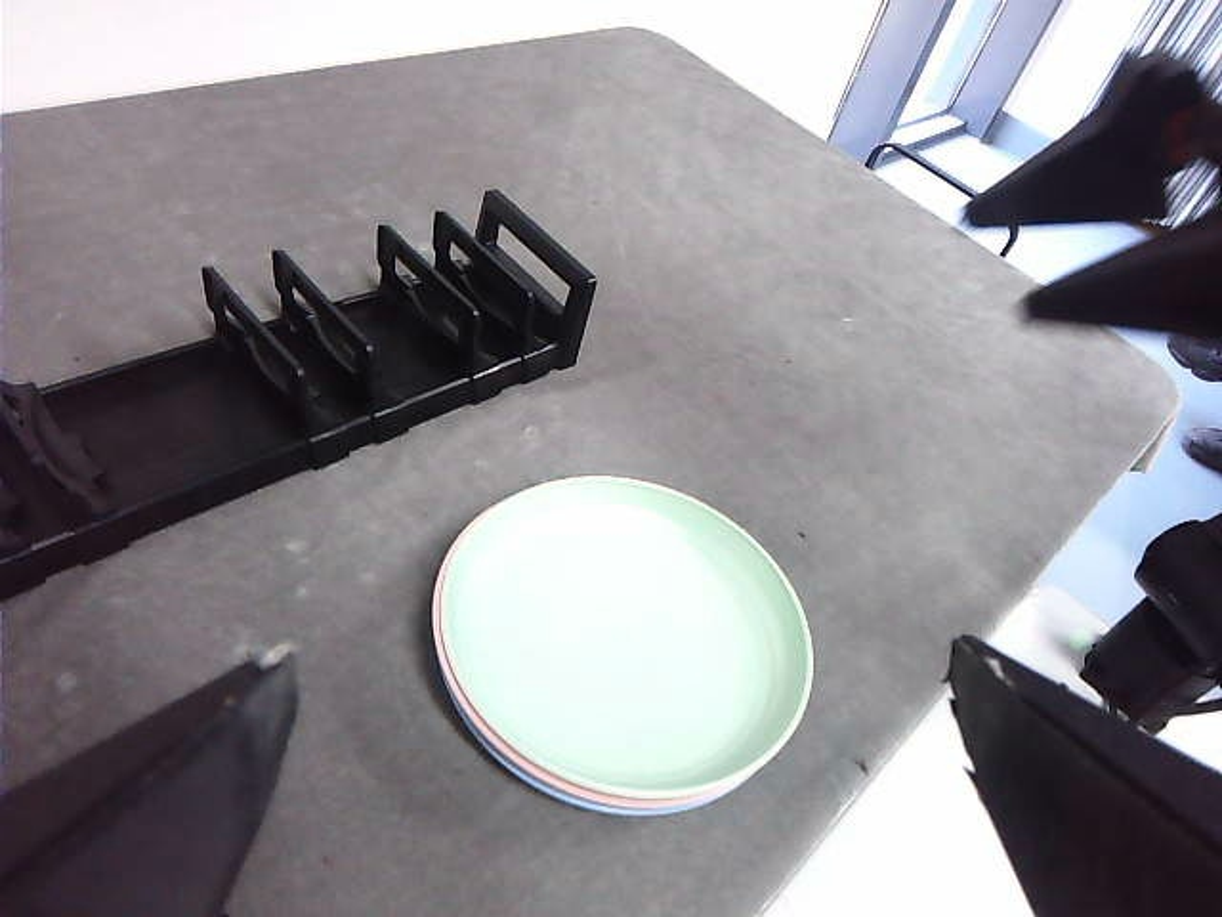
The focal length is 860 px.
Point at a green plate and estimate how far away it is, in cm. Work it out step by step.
Location: (625, 635)
Edge pixels: (451, 550), (797, 723)
Apparent size = √((797 - 451)² + (723 - 550)²) = 387 px
Real size ≈ 20.8 cm
Depth = focal length · real size / apparent size = 860 · 20.8 / 387 = 46.2 cm
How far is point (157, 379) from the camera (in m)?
0.533
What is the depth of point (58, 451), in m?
0.465
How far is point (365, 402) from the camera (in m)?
0.547
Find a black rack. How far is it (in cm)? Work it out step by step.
Location: (125, 449)
Edge pixels: (240, 297), (309, 467)
Apparent size = √((309 - 240)² + (467 - 297)²) = 183 px
Real size ≈ 10.6 cm
Depth = focal length · real size / apparent size = 860 · 10.6 / 183 = 49.8 cm
